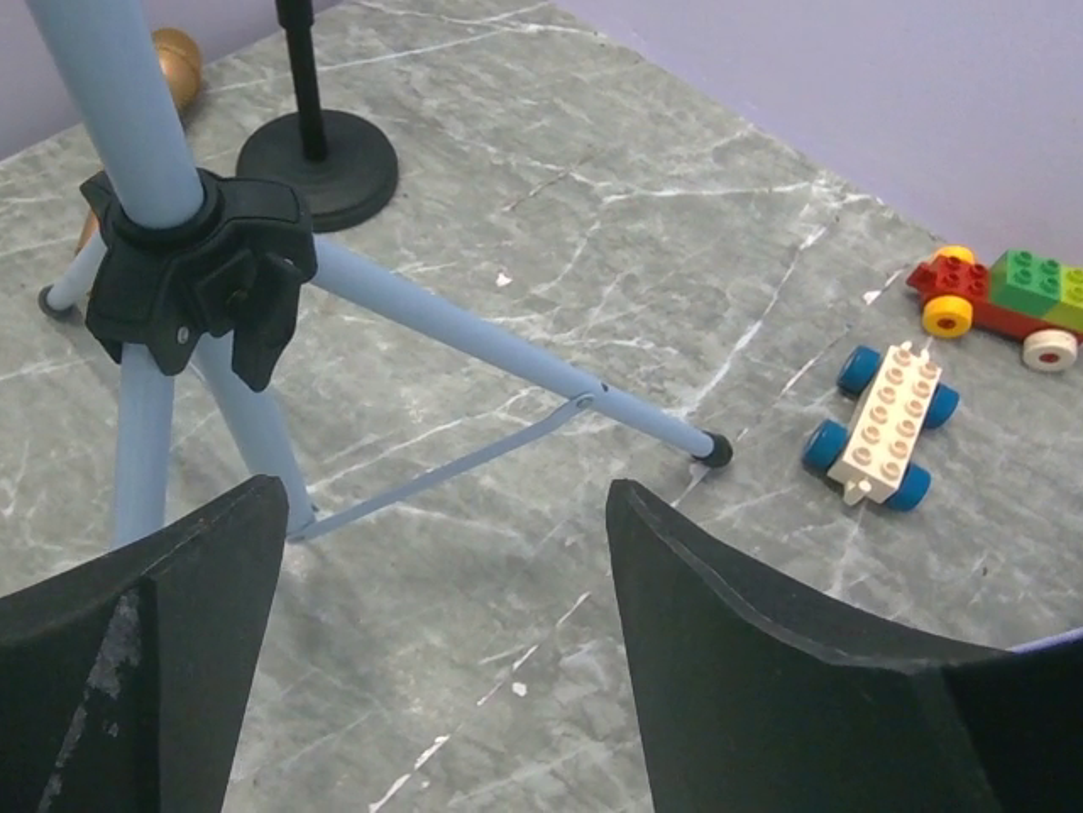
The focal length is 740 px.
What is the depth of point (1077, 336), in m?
0.458
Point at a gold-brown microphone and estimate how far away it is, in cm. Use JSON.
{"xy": [180, 58], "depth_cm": 54.1}
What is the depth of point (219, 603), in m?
0.112
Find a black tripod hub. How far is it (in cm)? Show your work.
Location: (200, 278)
Edges: (104, 259), (299, 291)
Size in the image = sqrt((299 - 104)**2 + (291 - 259)**2) = 198 px
True size ~ 5.3 cm
Depth = focal length * true size / size in the image = 740 * 5.3 / 198 = 19.8 cm
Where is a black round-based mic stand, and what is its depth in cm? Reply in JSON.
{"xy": [320, 151], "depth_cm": 51.2}
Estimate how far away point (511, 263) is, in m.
0.500
